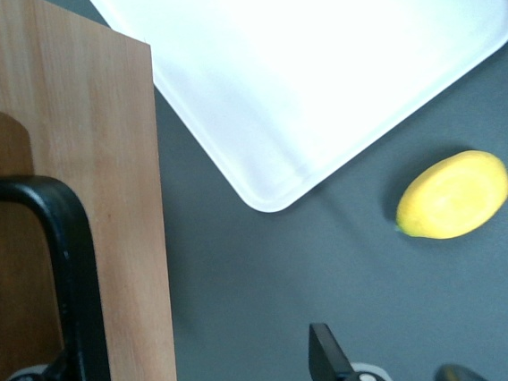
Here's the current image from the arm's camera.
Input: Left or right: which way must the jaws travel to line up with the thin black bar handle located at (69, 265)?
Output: Left.
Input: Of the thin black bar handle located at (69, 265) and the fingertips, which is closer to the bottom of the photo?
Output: The fingertips.
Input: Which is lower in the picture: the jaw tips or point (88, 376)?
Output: Point (88, 376).
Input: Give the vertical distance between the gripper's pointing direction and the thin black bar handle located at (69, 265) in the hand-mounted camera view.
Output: Up by 1.6 inches.
